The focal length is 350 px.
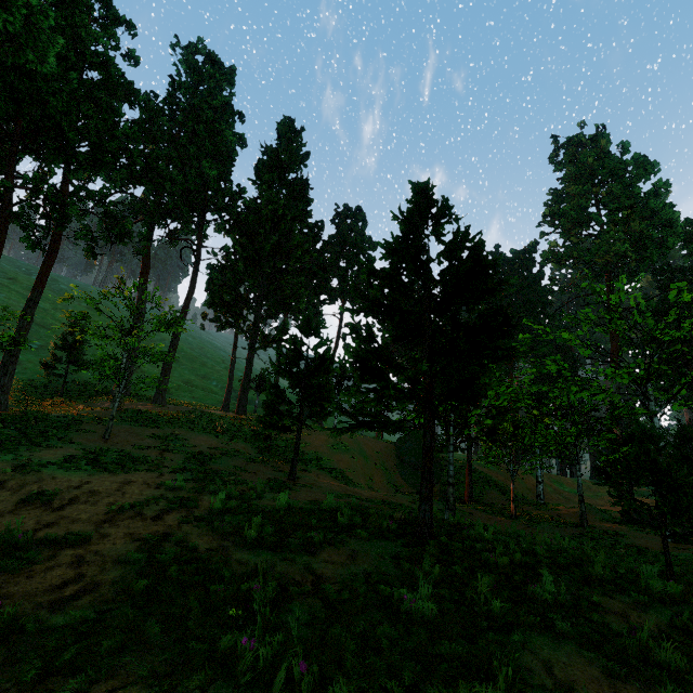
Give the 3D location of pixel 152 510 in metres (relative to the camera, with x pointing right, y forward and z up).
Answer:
(-4.66, 8.30, -3.93)

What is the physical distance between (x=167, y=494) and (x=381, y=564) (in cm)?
734

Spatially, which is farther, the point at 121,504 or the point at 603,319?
the point at 603,319

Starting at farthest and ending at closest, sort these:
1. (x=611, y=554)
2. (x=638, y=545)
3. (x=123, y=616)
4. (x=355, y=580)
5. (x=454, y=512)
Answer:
1. (x=638, y=545)
2. (x=454, y=512)
3. (x=611, y=554)
4. (x=355, y=580)
5. (x=123, y=616)

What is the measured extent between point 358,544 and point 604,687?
397 cm

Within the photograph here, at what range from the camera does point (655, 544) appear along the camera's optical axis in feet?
50.7

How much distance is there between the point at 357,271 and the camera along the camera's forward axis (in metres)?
44.6

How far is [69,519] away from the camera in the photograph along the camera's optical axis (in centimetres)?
777

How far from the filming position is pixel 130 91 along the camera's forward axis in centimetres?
3025

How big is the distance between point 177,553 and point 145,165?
2666cm

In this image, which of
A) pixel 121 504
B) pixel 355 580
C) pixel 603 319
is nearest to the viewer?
pixel 355 580

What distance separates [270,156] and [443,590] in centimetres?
3962

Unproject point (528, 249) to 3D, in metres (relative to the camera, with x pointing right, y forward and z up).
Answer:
(30.54, 58.00, 16.22)

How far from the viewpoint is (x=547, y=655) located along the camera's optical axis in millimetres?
4383

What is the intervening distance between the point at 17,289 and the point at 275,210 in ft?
148

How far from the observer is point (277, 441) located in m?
25.0

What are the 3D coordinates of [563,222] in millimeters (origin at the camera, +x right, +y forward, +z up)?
(31074, 49594, 17745)

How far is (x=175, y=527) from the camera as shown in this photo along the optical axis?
705 centimetres

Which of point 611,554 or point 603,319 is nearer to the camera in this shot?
point 611,554

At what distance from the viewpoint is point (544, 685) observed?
3.80 m

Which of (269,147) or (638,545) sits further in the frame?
(269,147)

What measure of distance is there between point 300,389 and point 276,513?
33.1 feet

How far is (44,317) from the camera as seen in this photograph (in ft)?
145
